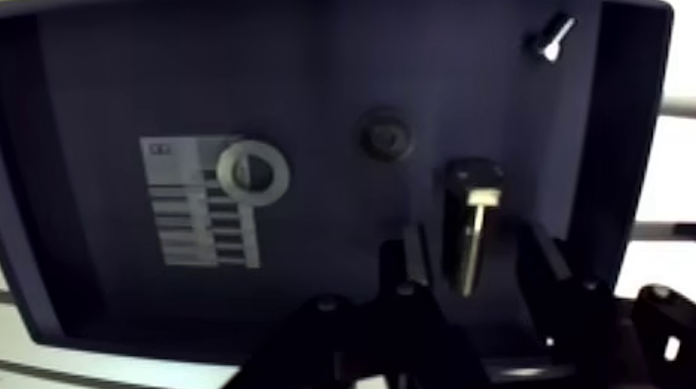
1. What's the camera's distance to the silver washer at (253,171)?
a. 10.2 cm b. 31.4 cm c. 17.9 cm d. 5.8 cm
c
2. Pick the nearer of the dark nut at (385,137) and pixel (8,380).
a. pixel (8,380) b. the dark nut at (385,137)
b
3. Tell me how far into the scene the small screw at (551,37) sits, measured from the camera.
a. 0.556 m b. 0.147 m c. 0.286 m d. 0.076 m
b
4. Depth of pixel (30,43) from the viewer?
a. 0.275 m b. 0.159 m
b
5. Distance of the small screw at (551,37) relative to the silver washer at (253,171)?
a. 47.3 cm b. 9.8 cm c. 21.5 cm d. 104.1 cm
b
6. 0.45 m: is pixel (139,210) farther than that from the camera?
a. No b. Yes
a
